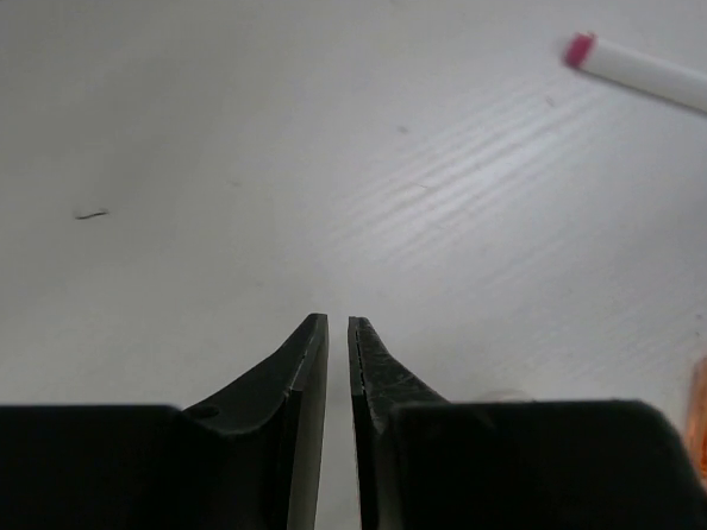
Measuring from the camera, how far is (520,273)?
0.617ft

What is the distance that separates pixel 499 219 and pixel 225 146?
4.82 inches

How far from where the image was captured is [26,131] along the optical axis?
0.22 m

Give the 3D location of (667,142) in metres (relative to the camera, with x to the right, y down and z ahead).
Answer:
(0.125, -0.049, 0.185)

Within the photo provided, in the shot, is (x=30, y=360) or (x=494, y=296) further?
(x=30, y=360)

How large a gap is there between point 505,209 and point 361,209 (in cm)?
5.9

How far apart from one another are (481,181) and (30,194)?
0.21m

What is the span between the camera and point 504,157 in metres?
0.19

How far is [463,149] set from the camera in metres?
0.19

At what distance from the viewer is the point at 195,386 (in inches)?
7.93

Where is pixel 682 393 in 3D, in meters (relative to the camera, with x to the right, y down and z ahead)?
(0.127, 0.050, 0.177)

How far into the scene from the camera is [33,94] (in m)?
0.22

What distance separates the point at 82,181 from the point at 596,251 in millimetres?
227

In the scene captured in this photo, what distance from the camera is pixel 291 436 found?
82 millimetres

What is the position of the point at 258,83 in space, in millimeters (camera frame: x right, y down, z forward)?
(-42, -81, 208)

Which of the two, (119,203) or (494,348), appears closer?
(494,348)

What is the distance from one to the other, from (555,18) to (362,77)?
83 mm

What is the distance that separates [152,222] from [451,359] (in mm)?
144

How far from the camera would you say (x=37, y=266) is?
8.46 inches

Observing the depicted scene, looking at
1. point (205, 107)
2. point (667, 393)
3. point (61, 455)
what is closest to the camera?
point (61, 455)

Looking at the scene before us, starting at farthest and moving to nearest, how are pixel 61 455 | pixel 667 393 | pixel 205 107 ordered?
pixel 205 107, pixel 667 393, pixel 61 455

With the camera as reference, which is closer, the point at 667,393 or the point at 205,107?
the point at 667,393

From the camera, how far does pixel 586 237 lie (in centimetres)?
18.6
